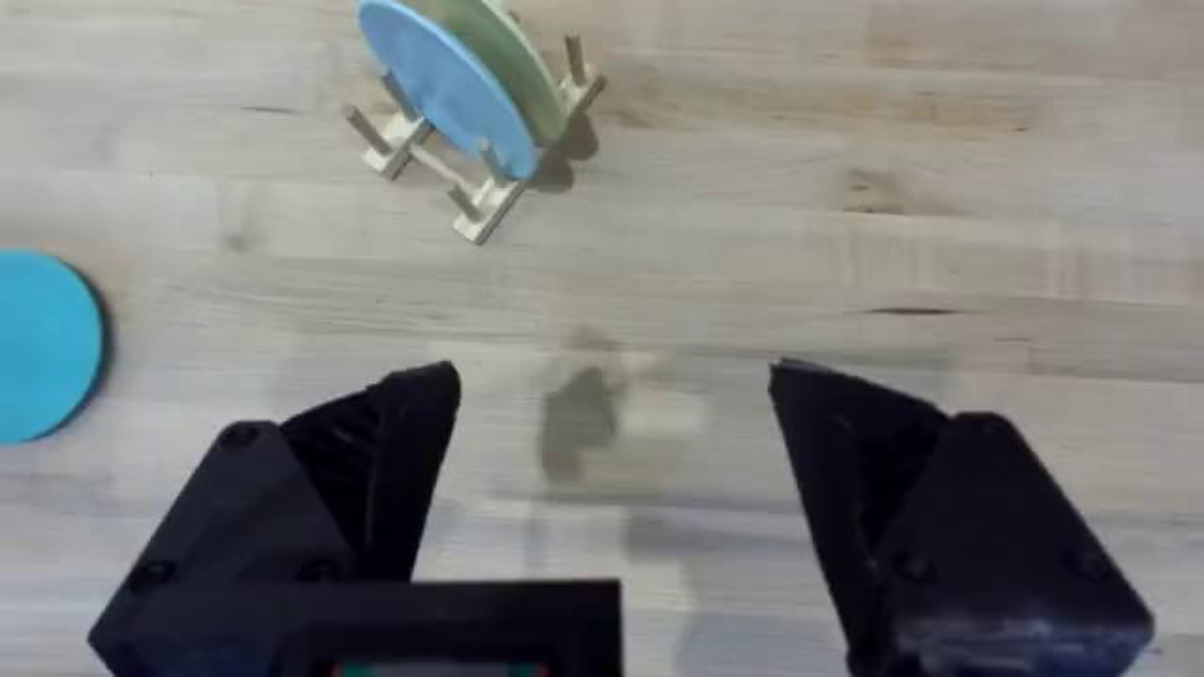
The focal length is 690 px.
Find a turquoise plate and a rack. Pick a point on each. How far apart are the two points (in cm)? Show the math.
Turquoise plate: pixel (40, 346), depth ~ 40.7 cm
Rack: pixel (493, 200), depth ~ 40.1 cm
Difference across the image ~ 28.3 cm
Depth difference = 40.7 - 40.1 = 0.6 cm
Total distance = sqrt(difference across the image**2 + depth difference**2) = sqrt(28.3**2 + 0.6**2) = 28.3 cm
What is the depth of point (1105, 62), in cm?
42.0
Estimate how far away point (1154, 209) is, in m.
0.41
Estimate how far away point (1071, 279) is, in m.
0.41
